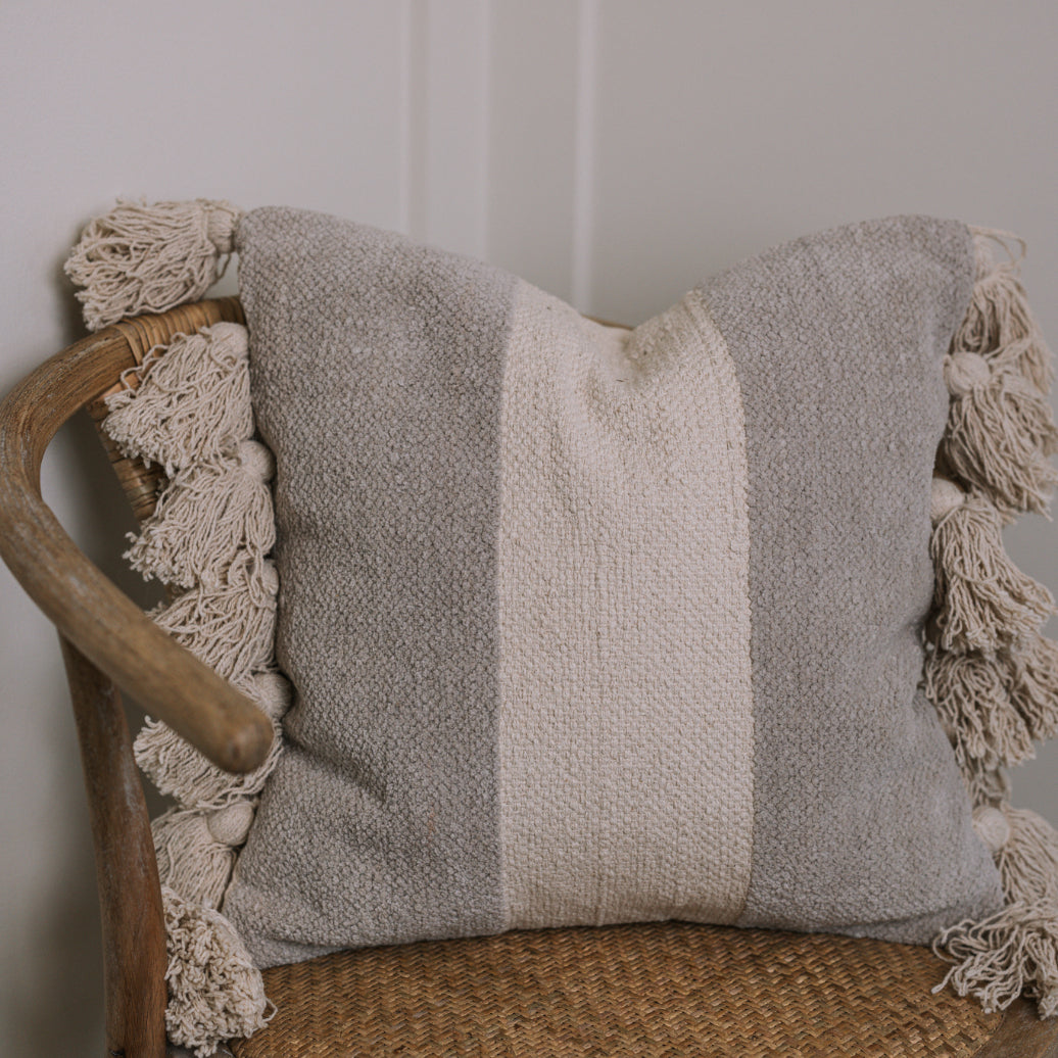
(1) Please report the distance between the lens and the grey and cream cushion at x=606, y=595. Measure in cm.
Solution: 92.8 cm
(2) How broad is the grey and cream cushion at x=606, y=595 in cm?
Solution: 39.6 cm
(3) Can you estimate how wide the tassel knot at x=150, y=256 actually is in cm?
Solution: 7.2 cm
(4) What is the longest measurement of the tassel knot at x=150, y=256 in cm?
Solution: 11.0 cm
